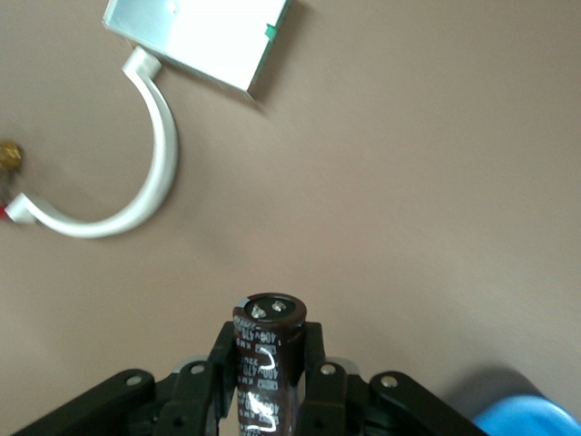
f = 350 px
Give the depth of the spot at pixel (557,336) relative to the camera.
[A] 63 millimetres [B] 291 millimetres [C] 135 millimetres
B
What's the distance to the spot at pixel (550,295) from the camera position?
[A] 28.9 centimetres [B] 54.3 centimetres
A
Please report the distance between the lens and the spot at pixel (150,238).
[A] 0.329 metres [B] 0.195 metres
A
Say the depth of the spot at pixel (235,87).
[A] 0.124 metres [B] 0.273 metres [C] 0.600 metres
B
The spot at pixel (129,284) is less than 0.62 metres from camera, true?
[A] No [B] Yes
B
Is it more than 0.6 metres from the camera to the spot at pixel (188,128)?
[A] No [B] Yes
A
